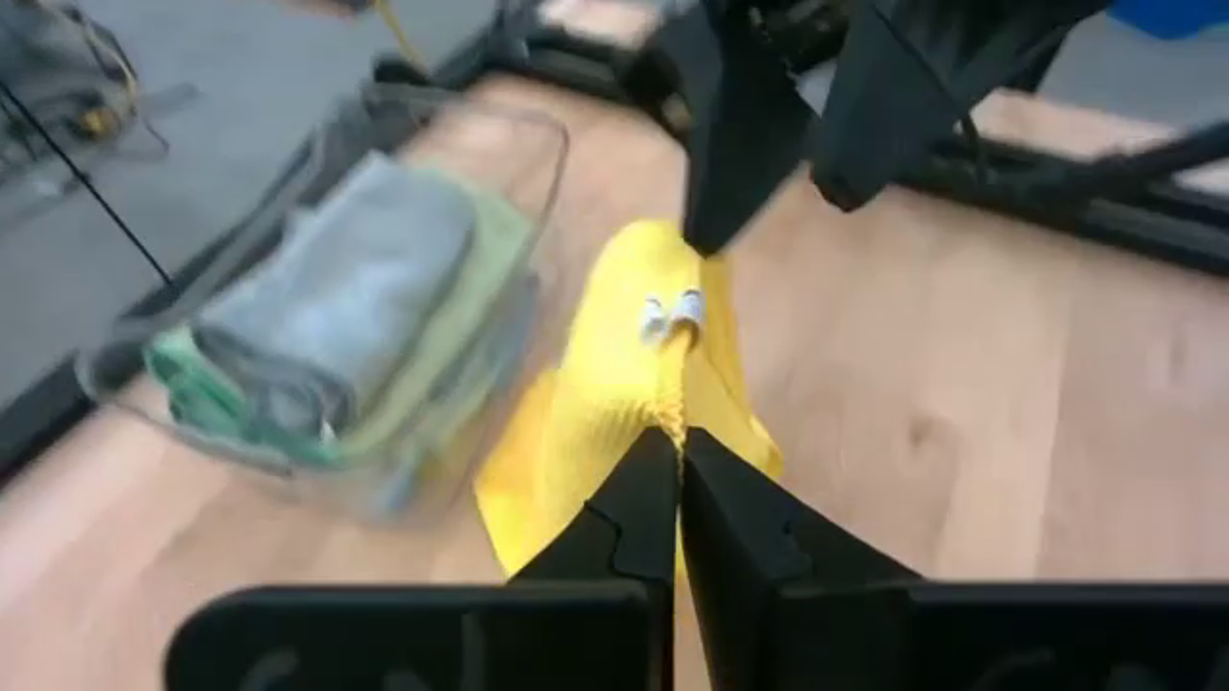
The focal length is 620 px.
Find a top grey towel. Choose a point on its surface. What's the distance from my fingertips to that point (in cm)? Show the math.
Where the fingertips would meet: at (676, 459), depth: about 11.0 cm
Top grey towel: at (310, 329), depth: about 30.6 cm
Forward = object depth - fingertip depth = 30.6 - 11.0 = 19.6 cm
Right of the fingertips: about -16.3 cm
Down from the fingertips: about -3.0 cm
Distance = sqrt(forward^2 + right^2 + down^2) = sqrt(19.6^2 + (-16.3)^2 + (-3.0)^2) = 25.7 cm
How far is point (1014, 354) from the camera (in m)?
0.404
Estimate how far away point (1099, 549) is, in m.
0.327
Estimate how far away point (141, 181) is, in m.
1.868
